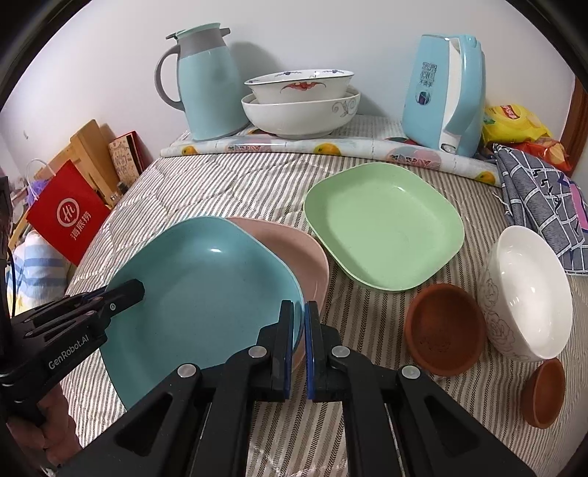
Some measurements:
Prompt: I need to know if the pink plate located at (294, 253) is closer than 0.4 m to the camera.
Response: Yes

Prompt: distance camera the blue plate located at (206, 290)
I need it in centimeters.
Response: Looks like 15.8 cm.

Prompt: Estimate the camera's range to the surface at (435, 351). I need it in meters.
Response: That's 0.139 m.

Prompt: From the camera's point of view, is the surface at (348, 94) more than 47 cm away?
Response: No

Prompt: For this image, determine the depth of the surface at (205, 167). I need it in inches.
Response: 12.9 in, roughly.

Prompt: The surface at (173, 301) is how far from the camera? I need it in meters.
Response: 0.155 m.

